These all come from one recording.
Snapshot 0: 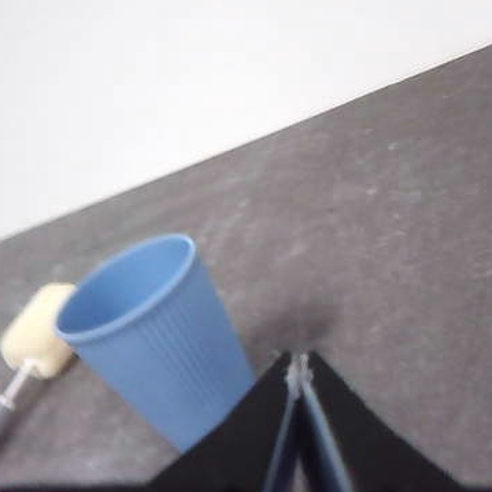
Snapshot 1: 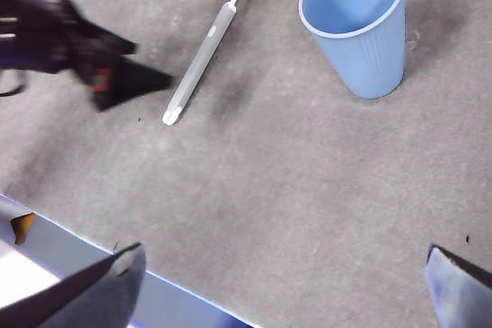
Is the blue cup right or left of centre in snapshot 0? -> left
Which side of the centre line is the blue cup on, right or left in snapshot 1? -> right
